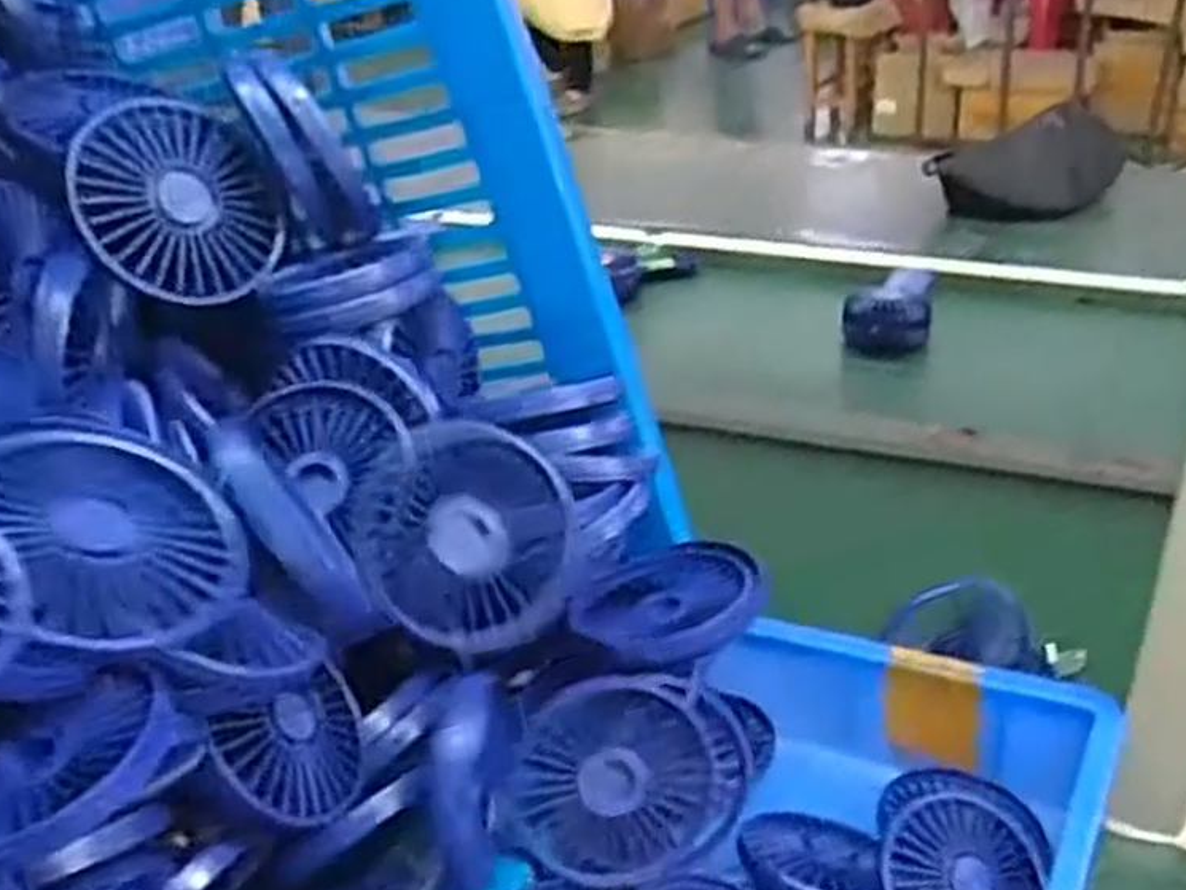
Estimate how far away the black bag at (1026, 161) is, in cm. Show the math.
Endpoints: (947, 210), (1123, 139)
Real size ~ 23.4 cm
Size in the image = sqrt((1123 - 947)**2 + (210 - 139)**2) = 190 px
Focal length ~ 1230 px
Depth = focal length * real size / size in the image = 1230 * 23.4 / 190 = 151.5 cm
